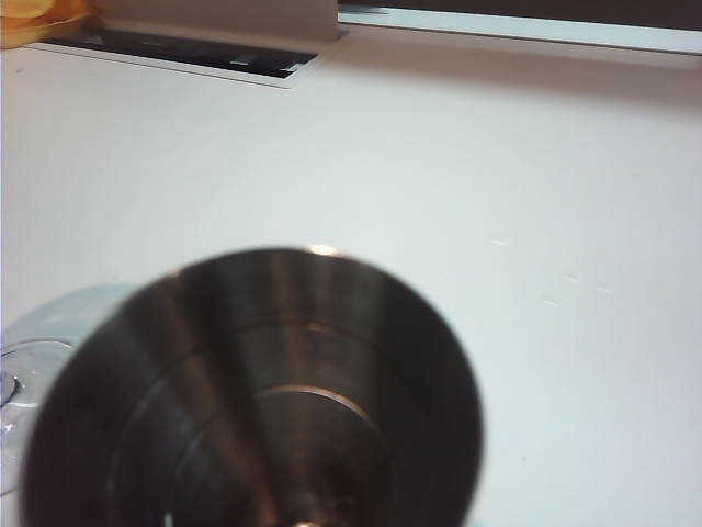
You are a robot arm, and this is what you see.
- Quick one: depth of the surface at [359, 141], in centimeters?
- 34.3 cm
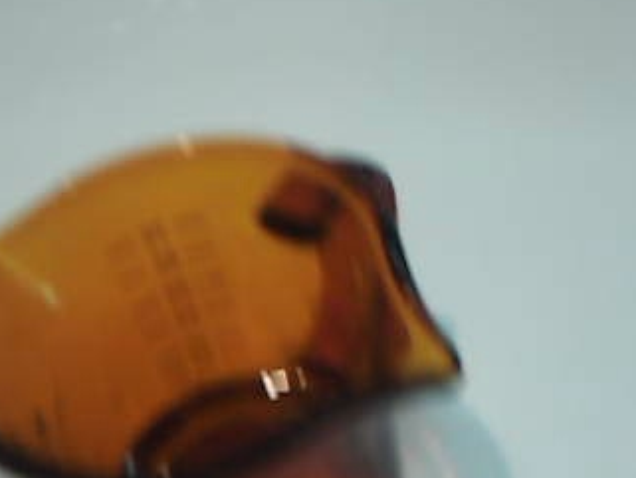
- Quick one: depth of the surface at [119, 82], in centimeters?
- 27.7 cm
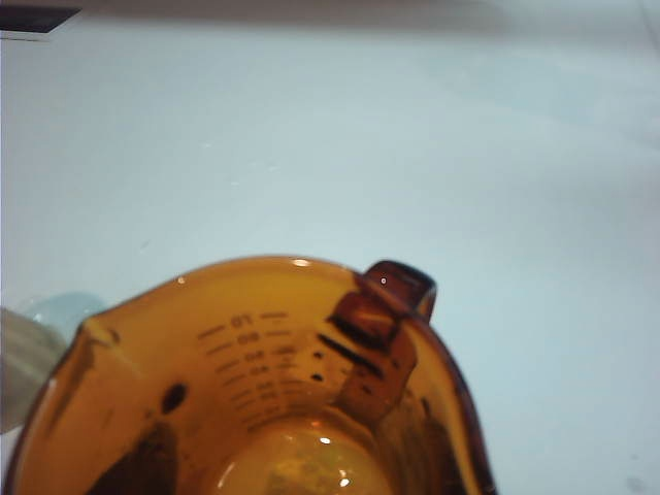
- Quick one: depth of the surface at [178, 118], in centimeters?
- 32.9 cm
